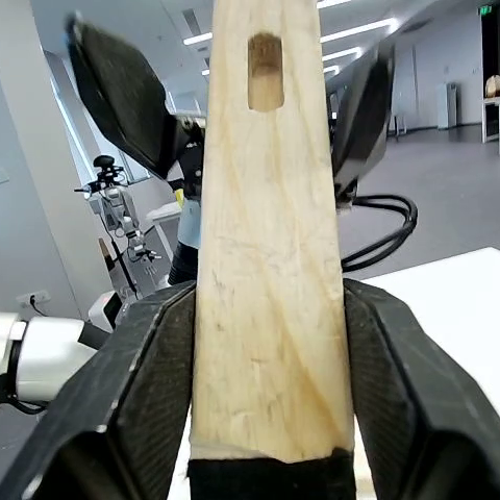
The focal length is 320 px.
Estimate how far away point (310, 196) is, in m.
0.094
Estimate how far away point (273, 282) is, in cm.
8.5
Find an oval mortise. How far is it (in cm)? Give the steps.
Position in the image: (265, 71)
Edge pixels: (248, 71), (281, 71)
Apparent span = 281 − 248 = 33 px
True span ≈ 1.2 cm
Depth = focal length × true span / apparent span = 320 × 1.2 / 33 = 11.6 cm
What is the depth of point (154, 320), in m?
0.072
